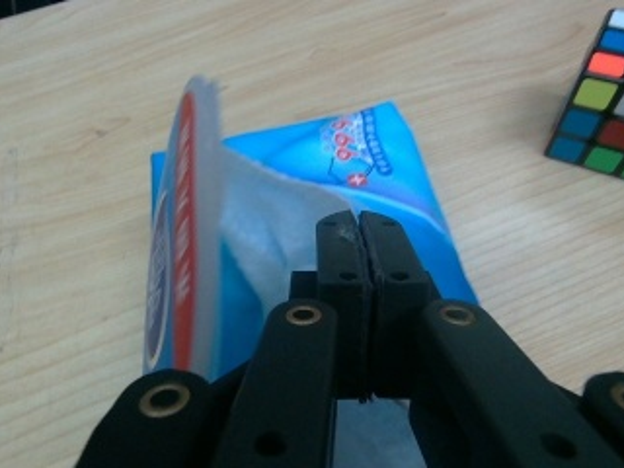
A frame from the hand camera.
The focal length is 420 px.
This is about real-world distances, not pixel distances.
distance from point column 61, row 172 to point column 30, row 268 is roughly seventy-one millimetres
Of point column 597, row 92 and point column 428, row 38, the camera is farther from point column 428, row 38.
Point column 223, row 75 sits three hundred thirteen millimetres from the camera.
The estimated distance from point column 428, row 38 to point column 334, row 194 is two hundred seventeen millimetres.
